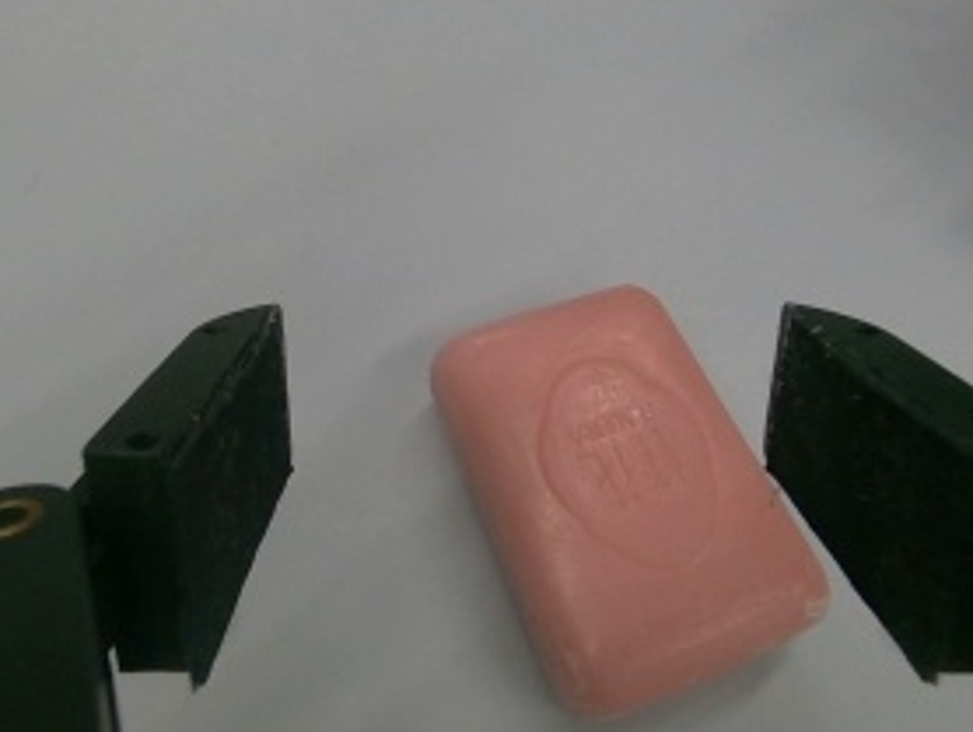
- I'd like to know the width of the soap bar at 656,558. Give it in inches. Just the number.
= 2.0
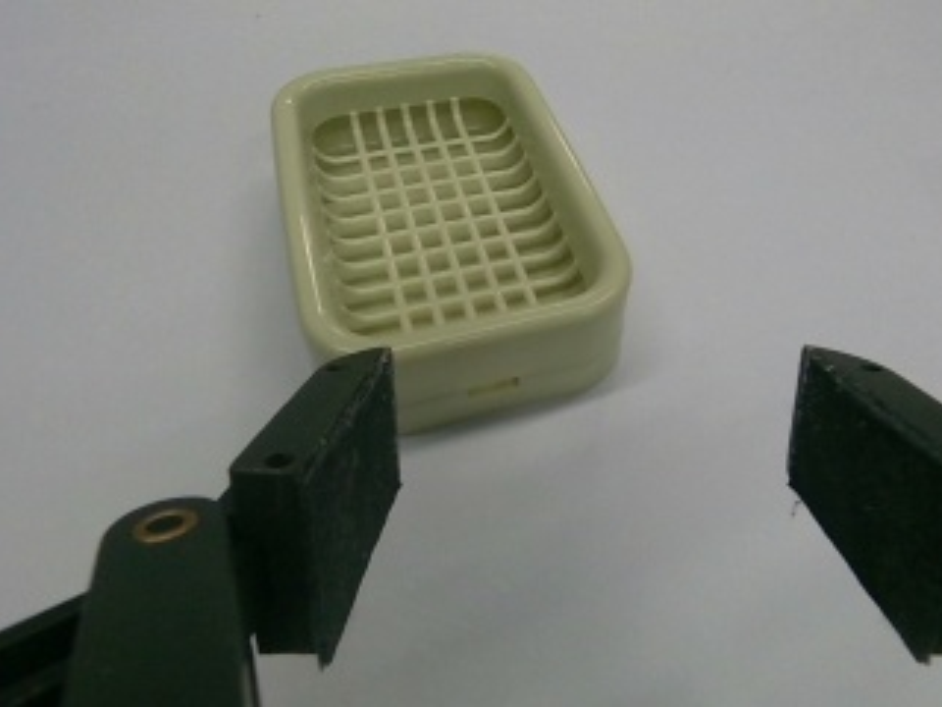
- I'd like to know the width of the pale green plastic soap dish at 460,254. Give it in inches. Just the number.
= 3.3
